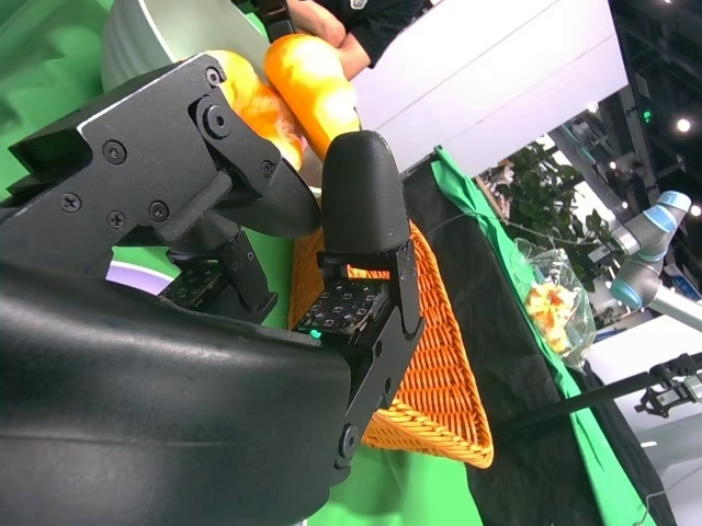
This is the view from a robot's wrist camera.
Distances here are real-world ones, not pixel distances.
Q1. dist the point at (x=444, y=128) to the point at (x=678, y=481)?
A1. About 6.6 feet

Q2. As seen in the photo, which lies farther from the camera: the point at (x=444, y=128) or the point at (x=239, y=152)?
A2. The point at (x=444, y=128)

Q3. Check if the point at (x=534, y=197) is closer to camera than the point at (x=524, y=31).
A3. No

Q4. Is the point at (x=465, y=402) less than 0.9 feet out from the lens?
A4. No

